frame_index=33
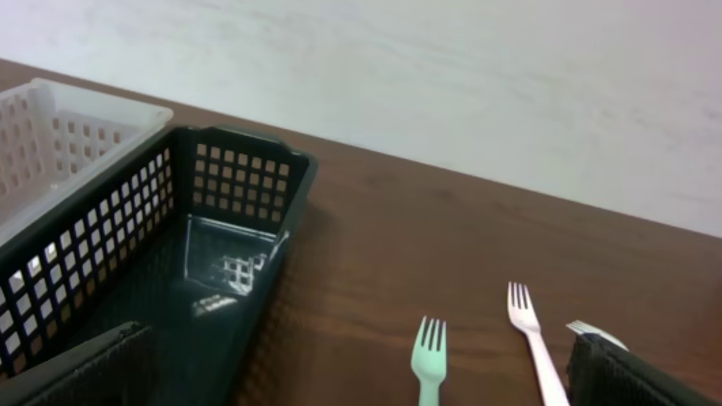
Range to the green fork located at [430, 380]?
approx. 303 mm
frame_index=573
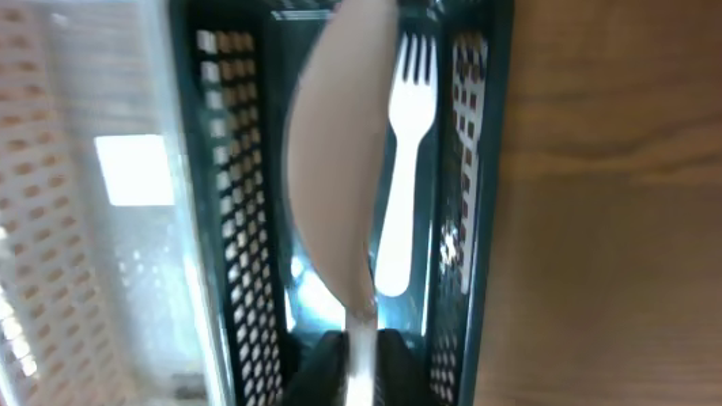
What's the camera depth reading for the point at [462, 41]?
approx. 201 mm
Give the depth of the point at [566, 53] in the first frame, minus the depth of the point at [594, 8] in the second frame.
274 mm
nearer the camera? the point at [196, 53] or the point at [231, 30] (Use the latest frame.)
the point at [196, 53]
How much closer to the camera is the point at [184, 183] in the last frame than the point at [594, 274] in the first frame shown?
280 mm
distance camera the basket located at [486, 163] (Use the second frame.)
approx. 179 mm
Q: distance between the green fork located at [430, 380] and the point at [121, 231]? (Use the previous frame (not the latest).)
approx. 245 mm
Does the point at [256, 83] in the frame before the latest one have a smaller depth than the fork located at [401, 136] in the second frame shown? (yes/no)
no
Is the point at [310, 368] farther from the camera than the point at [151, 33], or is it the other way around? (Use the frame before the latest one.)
the point at [151, 33]
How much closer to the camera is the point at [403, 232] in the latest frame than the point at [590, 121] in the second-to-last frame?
269 mm
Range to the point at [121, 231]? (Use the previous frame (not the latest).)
approx. 319 mm
